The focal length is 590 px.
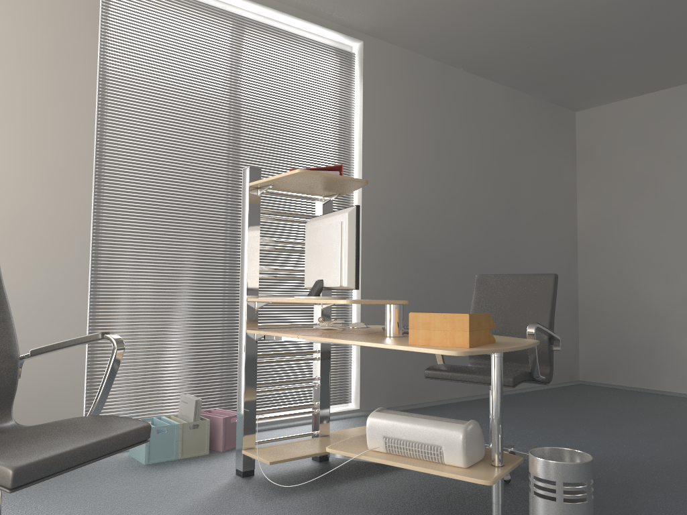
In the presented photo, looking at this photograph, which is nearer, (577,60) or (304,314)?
(304,314)

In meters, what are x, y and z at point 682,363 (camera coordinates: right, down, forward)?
(3.21, 1.01, 5.63)

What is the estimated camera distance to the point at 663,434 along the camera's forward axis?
4023 mm

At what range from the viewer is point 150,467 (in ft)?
10.2

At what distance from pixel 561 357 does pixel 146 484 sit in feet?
15.4

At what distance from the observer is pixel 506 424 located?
427 cm

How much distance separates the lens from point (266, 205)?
4180 mm

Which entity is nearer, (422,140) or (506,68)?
(422,140)

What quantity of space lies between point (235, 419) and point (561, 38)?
3.82 metres

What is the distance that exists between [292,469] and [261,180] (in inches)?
59.0

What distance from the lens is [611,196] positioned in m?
6.27

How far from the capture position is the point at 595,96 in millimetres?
6133

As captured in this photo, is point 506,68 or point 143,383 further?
point 506,68

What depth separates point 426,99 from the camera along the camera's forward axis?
5141mm

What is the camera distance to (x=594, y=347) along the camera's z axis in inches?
249

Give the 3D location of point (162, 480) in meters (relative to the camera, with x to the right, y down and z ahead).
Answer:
(-0.88, 1.08, 2.89)

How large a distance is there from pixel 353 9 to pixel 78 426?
3.63 meters

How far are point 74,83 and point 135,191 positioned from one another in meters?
0.68

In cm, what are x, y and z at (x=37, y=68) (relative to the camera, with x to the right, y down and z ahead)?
(-167, -103, 324)

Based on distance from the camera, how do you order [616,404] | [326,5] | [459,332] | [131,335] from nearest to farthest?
[459,332] < [131,335] < [326,5] < [616,404]

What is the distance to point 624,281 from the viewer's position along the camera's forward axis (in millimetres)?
6109

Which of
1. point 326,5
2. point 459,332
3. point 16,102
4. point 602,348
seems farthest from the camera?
point 602,348

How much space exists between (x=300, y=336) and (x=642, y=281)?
4.64 meters
